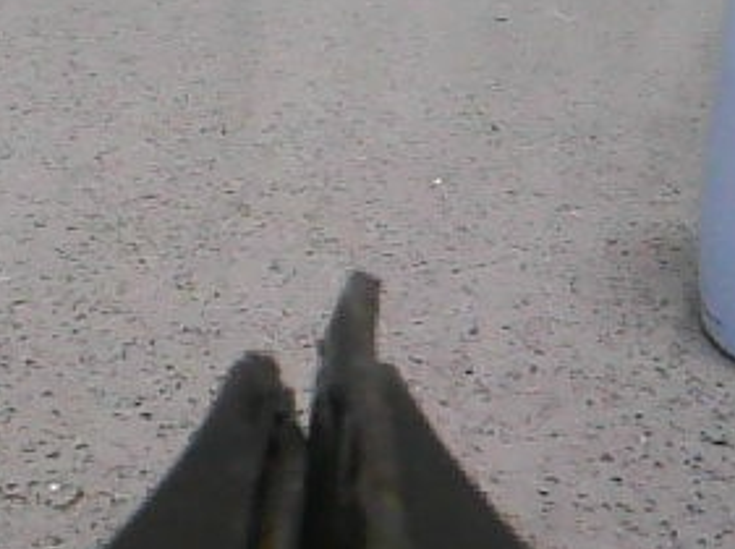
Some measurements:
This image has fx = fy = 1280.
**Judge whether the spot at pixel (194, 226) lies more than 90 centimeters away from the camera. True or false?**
False.

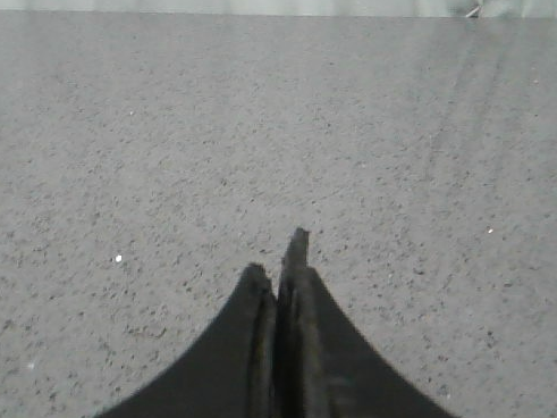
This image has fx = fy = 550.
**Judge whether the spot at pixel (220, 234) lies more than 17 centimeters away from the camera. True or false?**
True.

